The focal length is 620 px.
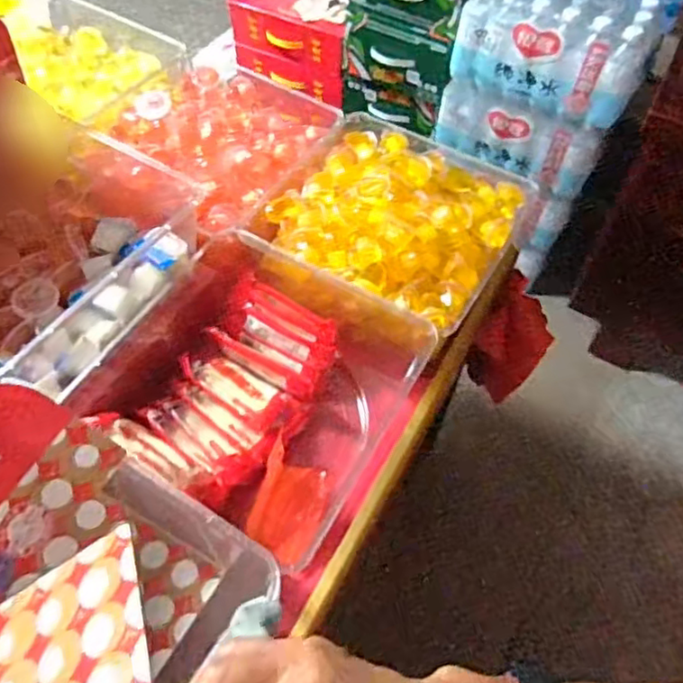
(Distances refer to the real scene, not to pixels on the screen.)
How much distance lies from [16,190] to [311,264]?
37.3 cm

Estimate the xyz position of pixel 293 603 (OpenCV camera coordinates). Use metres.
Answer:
(-0.048, 0.262, 0.686)

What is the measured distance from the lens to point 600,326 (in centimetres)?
164.7

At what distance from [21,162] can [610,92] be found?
3.436 ft

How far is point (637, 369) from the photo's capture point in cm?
164.5

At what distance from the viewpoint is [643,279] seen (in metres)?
1.551

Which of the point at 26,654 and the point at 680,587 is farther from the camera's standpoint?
the point at 680,587

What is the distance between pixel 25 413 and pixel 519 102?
1.149 metres

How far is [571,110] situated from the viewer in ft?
4.000

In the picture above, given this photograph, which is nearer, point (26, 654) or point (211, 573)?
point (26, 654)

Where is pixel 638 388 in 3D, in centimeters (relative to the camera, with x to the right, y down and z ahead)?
(78.8, 11.4, 166.1)

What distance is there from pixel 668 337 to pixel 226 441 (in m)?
1.275

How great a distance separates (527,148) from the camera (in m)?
1.350

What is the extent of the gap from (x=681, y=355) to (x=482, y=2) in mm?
991

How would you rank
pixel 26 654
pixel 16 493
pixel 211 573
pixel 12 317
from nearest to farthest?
pixel 26 654, pixel 16 493, pixel 211 573, pixel 12 317

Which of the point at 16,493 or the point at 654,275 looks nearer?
the point at 16,493

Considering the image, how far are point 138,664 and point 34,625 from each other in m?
0.093

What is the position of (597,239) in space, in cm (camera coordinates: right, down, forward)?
(66.0, -27.0, 156.3)

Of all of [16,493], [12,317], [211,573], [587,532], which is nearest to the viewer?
[16,493]

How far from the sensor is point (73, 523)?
0.500 m

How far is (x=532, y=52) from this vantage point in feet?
3.836

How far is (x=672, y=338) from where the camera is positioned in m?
1.563

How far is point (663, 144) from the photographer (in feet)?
4.447
